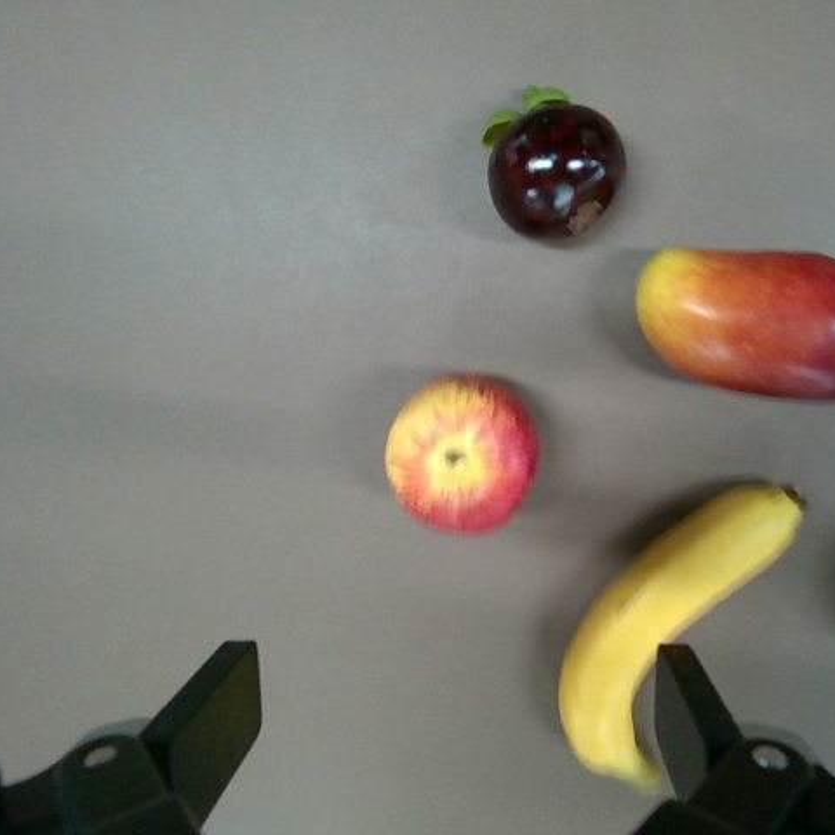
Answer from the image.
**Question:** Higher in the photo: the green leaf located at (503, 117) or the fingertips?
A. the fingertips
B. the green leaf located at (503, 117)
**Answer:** B

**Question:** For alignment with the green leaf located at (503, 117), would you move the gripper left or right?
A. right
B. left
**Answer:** A

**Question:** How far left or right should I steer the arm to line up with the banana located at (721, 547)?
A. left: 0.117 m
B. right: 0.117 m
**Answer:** B

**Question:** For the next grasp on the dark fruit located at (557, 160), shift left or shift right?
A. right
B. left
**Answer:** A

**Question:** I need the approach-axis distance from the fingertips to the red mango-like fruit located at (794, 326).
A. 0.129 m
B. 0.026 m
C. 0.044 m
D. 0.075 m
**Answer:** A

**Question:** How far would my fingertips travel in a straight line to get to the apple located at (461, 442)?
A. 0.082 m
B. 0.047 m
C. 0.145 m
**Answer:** C

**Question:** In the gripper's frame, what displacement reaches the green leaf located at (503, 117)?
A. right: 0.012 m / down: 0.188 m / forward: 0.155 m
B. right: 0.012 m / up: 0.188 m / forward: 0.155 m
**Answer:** B

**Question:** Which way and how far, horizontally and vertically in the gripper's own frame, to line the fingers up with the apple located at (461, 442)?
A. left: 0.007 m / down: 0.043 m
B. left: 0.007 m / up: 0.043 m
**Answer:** B

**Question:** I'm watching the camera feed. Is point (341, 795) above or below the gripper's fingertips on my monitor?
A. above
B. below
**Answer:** B

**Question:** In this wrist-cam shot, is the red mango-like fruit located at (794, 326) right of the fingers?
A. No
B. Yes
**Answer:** B

